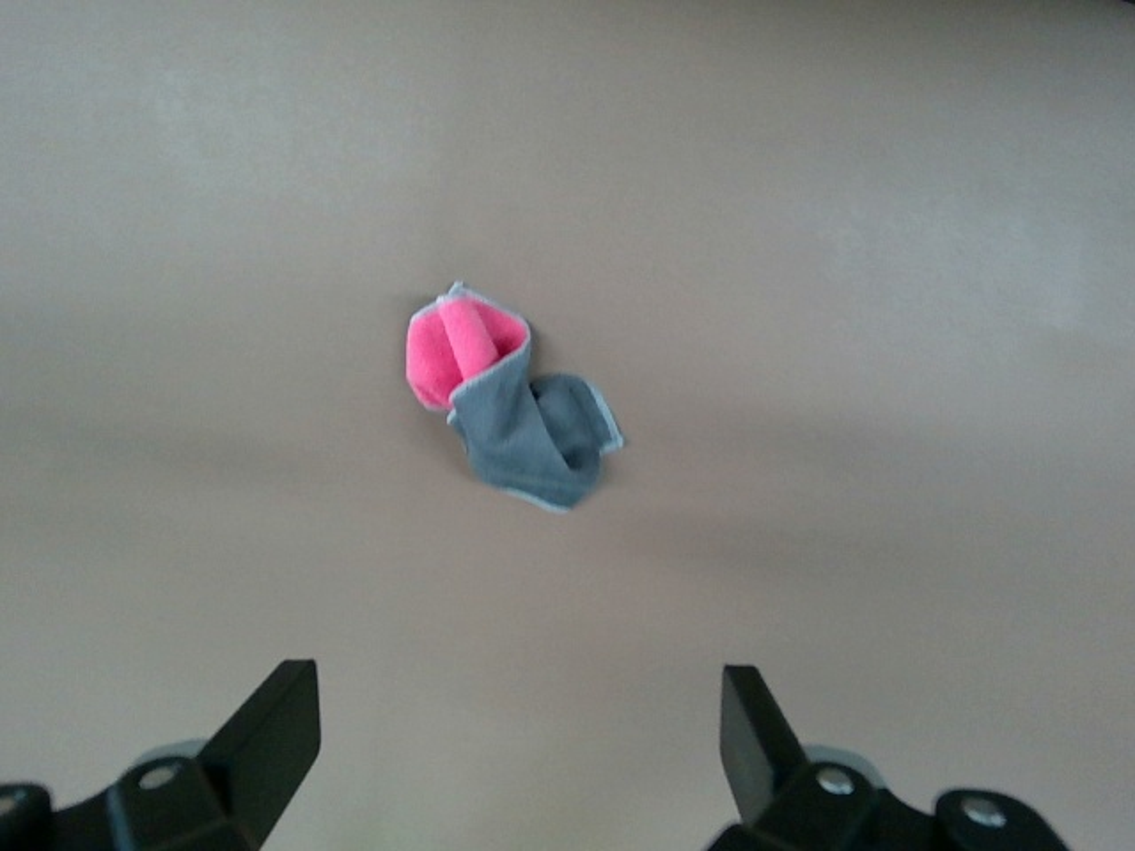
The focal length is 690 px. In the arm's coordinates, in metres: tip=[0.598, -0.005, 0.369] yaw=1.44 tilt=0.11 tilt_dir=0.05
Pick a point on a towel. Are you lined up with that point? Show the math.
Towel: pixel (538, 438)
Spot straight below the gripper: (542, 403)
Offset right in the image ≈ -0.003 m
Offset up in the image ≈ -0.020 m
Image right, in the arm's axes = (cos(yaw), sin(yaw)) = (cos(1.44), sin(1.44)) = (0.130, 0.991)
Image up, in the arm's axes = (-sin(yaw), cos(yaw)) = (-0.991, 0.130)
Move = offset right × image right + offset up × image up = -0.003 × (0.130, 0.991) + (-0.020) × (-0.991, 0.130) = (0.019, -0.006) m
New position = tip + move = (0.598, -0.005) + (0.019, -0.006) = (0.617, -0.011) m
Distance to move = √(0.019² + (-0.006)²) = 0.01992 m
Lined up (within 0.02 m)? 0.01992 < 0.02, so yes
